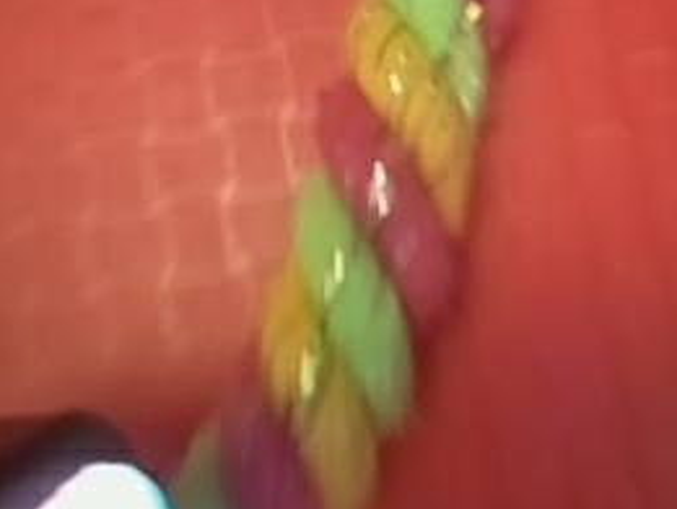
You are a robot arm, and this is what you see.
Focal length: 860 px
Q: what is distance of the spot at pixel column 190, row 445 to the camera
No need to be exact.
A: 105 millimetres
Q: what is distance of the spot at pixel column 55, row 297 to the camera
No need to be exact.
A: 107 millimetres
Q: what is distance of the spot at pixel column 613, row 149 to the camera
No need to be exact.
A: 101 millimetres
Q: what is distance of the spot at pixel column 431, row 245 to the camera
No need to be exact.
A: 90 millimetres
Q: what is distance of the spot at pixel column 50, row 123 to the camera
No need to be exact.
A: 108 millimetres
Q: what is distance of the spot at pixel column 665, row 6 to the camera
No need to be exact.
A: 101 millimetres
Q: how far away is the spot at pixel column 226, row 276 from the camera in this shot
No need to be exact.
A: 105 millimetres
